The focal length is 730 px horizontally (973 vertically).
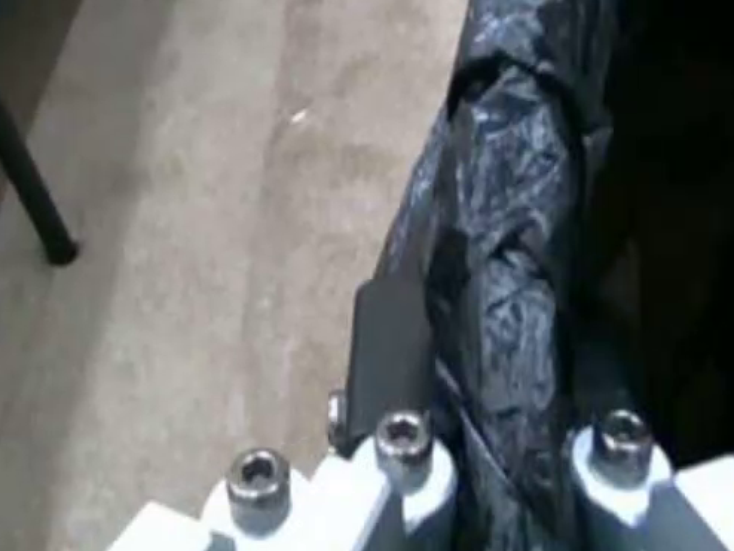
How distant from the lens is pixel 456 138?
10.9 centimetres

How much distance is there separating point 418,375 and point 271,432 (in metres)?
0.47

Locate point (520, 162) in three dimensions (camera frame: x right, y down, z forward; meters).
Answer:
(0.022, -0.012, 0.103)

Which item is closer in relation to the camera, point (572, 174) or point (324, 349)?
point (572, 174)

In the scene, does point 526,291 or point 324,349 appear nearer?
point 526,291

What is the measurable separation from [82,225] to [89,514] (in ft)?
0.89

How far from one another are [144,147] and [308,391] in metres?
0.34

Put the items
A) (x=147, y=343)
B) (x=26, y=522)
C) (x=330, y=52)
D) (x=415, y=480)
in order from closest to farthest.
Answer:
(x=415, y=480) → (x=26, y=522) → (x=147, y=343) → (x=330, y=52)

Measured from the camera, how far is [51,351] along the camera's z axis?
64.7cm

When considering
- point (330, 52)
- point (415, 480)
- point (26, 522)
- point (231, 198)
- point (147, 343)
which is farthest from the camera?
point (330, 52)

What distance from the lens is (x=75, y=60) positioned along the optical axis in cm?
93.0

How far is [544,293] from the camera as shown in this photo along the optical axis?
3.80 inches

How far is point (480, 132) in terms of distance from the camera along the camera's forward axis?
0.350 feet

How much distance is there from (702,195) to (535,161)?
0.328 ft

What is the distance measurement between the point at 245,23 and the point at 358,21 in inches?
5.82

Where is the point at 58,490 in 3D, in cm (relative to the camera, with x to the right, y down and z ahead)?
(-23.3, 12.3, 56.3)

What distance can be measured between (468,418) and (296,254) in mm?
570

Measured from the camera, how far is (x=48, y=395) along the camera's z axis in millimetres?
619

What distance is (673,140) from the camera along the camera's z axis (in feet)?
0.58

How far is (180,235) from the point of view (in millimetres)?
705

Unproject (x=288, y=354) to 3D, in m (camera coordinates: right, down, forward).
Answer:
(-0.062, 0.048, 0.595)

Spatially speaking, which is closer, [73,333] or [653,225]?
[653,225]

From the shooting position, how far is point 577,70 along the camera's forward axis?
109mm
